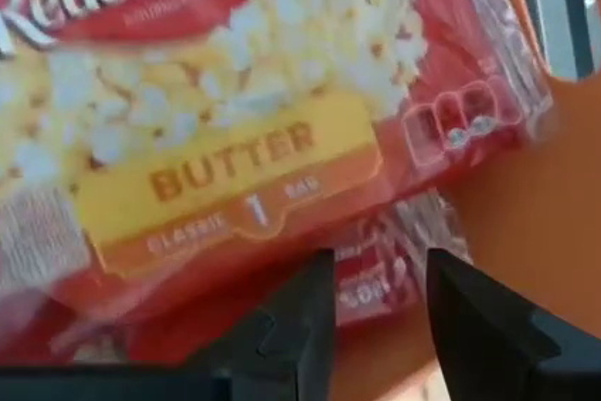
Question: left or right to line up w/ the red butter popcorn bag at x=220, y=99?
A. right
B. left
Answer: B

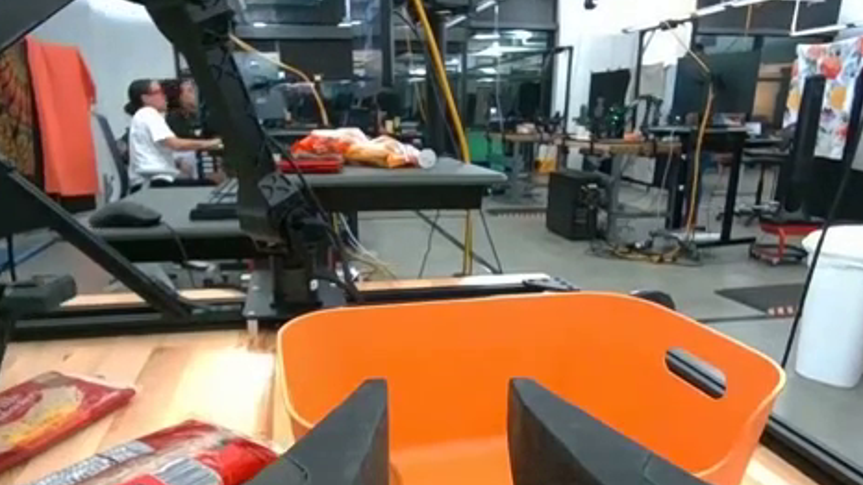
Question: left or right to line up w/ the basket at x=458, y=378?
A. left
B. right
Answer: B

